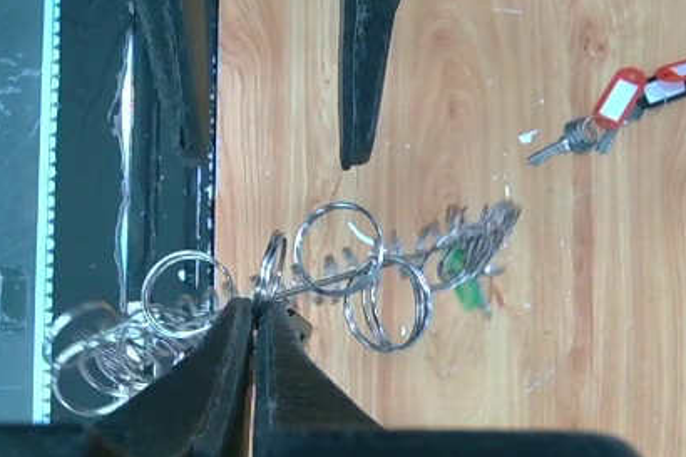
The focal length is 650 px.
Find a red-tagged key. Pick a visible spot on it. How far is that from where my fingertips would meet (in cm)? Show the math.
Where the fingertips would meet: pixel (256, 317), depth ≈ 14.9 cm
Red-tagged key: pixel (621, 92), depth ≈ 46.4 cm
Forward = object depth - fingertip depth = 46.4 - 14.9 = 31.5 cm
Right of the fingertips ≈ 24.8 cm
Down from the fingertips ≈ -11.9 cm
Total distance = √(forward² + right² + down²) = √(31.5² + 24.8² + (-11.9)²) = 41.8 cm
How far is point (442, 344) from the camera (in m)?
0.468
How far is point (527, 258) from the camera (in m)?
0.468
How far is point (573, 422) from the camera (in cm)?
46.3
